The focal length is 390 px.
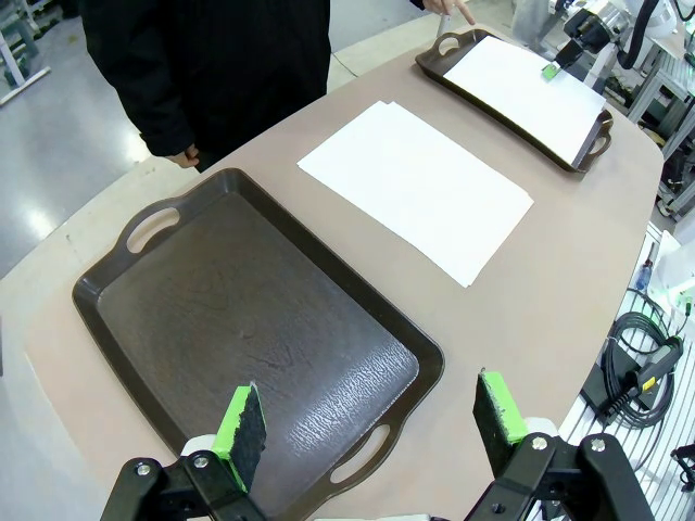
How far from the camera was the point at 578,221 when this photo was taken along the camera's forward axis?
0.56m

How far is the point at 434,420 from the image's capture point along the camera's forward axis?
0.41m

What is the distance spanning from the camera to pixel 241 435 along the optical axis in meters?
0.11

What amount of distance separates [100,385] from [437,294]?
0.44 metres

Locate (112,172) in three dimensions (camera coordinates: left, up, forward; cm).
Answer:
(113.7, 45.8, 164.2)

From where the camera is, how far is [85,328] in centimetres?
42.4

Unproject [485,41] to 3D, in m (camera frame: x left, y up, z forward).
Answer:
(-0.326, 0.522, 0.770)

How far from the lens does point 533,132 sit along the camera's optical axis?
644 millimetres

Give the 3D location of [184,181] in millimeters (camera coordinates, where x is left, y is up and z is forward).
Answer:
(723, 377, 1628)

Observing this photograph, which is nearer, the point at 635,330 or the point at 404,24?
the point at 635,330

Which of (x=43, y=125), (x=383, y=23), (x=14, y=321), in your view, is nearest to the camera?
(x=14, y=321)

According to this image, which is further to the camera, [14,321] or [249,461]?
[14,321]

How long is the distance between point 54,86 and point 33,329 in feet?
8.46

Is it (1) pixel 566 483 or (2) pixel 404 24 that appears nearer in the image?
(1) pixel 566 483

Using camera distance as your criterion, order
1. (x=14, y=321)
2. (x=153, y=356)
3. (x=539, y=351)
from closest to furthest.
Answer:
(x=153, y=356), (x=539, y=351), (x=14, y=321)

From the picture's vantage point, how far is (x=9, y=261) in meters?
1.39

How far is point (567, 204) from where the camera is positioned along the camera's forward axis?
578mm

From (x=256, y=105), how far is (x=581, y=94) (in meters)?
0.70

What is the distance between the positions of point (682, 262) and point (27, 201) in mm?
2589

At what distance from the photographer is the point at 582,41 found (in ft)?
1.90

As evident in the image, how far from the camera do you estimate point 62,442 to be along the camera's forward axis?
108.6 centimetres

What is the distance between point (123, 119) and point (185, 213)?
180.6 cm

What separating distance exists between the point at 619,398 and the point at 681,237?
1770 millimetres
